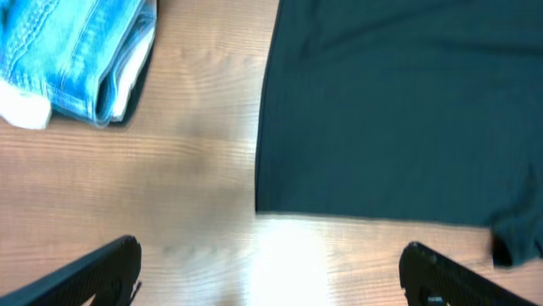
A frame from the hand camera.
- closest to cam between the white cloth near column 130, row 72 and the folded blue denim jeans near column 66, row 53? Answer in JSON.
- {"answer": "folded blue denim jeans"}
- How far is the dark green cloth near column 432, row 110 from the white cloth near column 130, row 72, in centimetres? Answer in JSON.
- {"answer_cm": 42.6}
